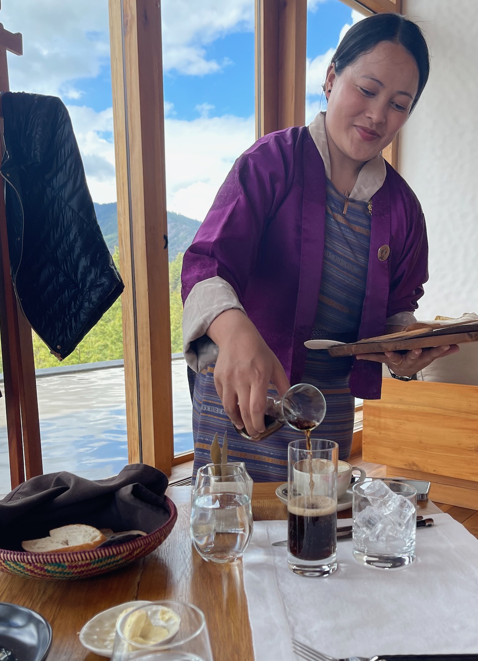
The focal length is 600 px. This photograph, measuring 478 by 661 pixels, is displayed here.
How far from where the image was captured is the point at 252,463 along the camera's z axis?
1.42 meters

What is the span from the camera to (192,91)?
9.42ft

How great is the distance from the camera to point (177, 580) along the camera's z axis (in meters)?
0.80

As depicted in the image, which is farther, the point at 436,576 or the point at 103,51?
the point at 103,51

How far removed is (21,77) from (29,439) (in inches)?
58.1

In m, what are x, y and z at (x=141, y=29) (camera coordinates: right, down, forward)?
(-0.41, -1.26, 2.53)

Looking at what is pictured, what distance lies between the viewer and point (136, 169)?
8.53ft

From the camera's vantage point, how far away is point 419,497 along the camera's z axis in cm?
110

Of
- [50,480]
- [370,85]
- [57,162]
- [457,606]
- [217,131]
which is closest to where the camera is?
[457,606]

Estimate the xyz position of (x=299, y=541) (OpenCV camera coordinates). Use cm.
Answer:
(8, 29, 82)

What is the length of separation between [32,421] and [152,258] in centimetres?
113

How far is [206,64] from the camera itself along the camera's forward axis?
2931mm

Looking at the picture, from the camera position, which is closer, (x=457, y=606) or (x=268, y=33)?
(x=457, y=606)

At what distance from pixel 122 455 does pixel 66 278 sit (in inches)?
47.6

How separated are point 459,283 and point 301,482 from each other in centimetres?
413

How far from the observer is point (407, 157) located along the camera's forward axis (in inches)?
189

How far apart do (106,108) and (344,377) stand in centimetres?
175

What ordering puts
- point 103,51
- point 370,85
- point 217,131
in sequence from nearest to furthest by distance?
point 370,85 → point 103,51 → point 217,131

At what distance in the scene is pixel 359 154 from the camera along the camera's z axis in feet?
4.50

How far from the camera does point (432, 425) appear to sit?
10.1ft

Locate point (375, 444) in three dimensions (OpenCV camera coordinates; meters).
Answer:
(0.76, 0.64, 3.33)

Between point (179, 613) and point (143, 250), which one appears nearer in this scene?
point (179, 613)

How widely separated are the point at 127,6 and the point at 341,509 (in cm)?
233
